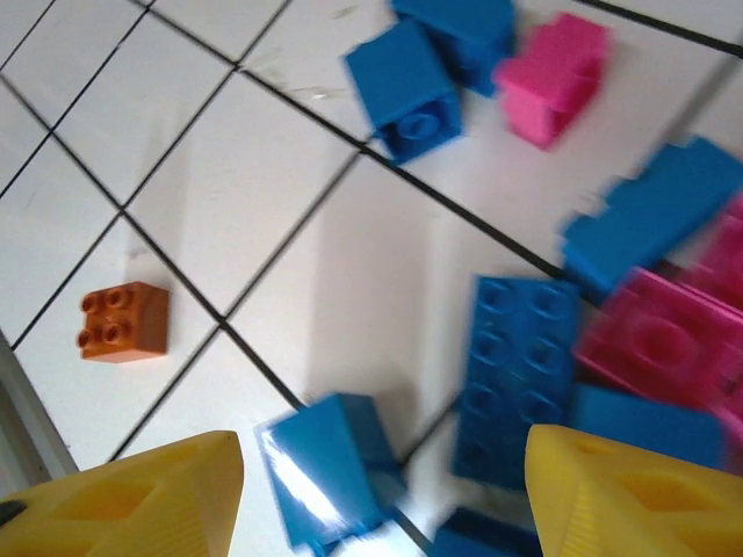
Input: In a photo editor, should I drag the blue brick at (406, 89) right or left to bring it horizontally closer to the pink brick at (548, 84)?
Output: right
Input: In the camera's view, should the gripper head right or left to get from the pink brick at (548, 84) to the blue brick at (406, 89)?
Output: left
